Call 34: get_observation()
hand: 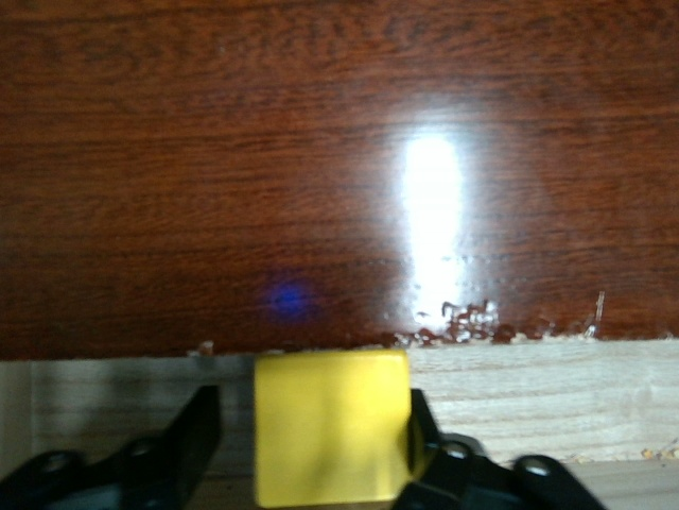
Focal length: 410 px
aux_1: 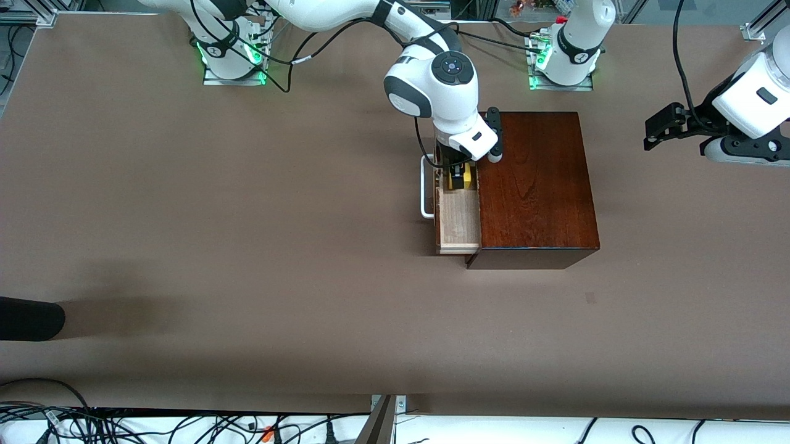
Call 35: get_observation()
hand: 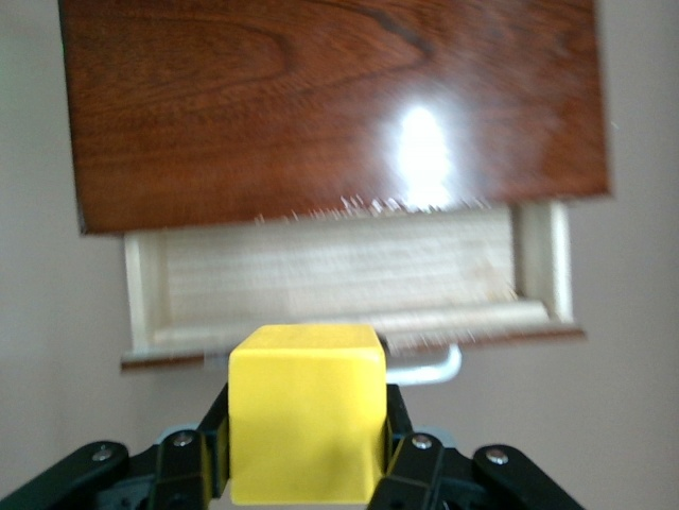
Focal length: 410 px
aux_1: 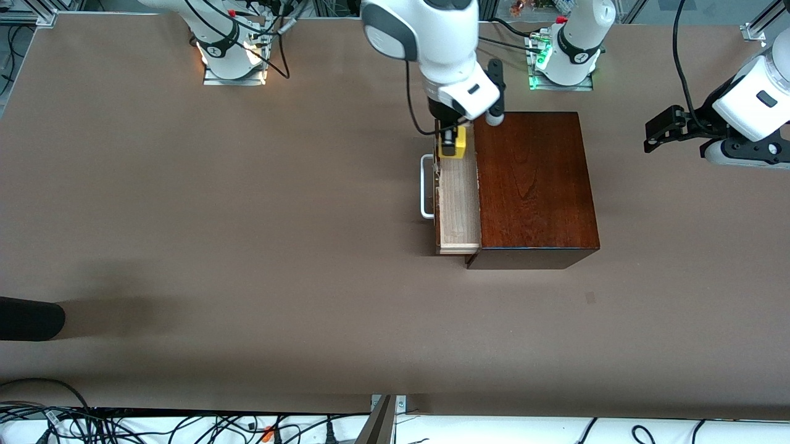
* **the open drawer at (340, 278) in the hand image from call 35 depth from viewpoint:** 0.35 m
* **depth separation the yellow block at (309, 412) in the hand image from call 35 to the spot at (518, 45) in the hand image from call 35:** 0.14 m
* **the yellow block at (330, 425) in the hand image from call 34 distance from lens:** 0.13 m
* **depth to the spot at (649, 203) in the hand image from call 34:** 0.10 m
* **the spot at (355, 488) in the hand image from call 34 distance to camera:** 0.13 m
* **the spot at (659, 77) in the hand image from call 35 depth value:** 0.48 m
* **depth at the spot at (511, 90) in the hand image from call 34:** 0.10 m
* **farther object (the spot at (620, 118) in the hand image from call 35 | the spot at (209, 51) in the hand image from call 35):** the spot at (620, 118) in the hand image from call 35
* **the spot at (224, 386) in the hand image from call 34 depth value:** 0.17 m
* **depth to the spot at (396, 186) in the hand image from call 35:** 0.26 m
